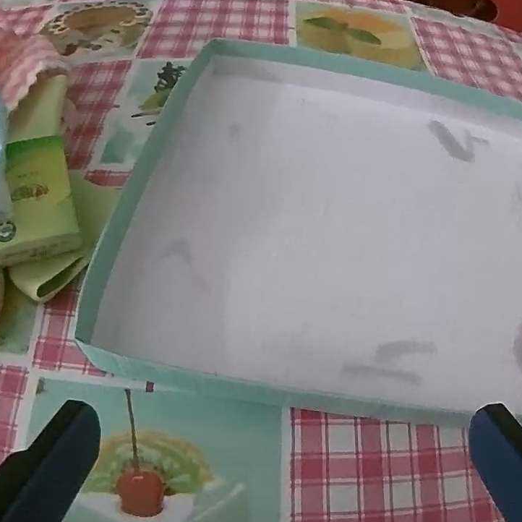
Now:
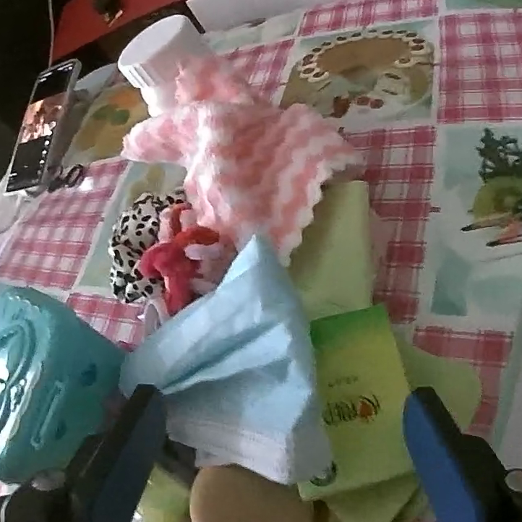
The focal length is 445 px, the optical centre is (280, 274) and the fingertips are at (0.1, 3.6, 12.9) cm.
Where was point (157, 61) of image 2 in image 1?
out of view
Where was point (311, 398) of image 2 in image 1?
[1, 152]
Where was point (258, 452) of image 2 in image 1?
out of view
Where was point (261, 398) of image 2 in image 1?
out of view
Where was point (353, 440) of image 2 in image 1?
[27, 209]
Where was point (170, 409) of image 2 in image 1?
out of view
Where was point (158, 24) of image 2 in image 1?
out of view
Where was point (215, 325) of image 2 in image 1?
out of view
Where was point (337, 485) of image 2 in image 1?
[15, 241]
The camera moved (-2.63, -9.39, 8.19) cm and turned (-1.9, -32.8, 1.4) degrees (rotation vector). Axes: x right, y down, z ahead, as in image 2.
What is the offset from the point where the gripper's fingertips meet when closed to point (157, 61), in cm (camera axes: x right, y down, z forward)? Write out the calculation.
Same point in image 1: out of view, so can't triangulate
Depth ≈ 22.1 cm
Right of the camera ≈ -6.8 cm
Down from the camera ≈ -11.9 cm
Offset = (right, down, depth) − fingertips = (-6.8, -11.9, 22.1) − (0.1, 3.6, 12.9) = (-6.9, -15.5, 9.2) cm
Between the fingers? no
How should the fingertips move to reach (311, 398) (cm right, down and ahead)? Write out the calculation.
Same point in image 1: (1, 152)
Lens distortion: too large to triangulate
Depth ≈ 12.3 cm
Right of the camera = (x − centre x) × depth / focal length = (311 − 280) × 12.3 / 445 = 0.9 cm
Down from the camera = (y − centre y) × depth / focal length = (398 − 274) × 12.3 / 445 = 3.4 cm
Offset = (right, down, depth) − fingertips = (0.9, 3.4, 12.3) − (0.1, 3.6, 12.9) = (0.8, -0.2, -0.6) cm
Between the fingers? yes
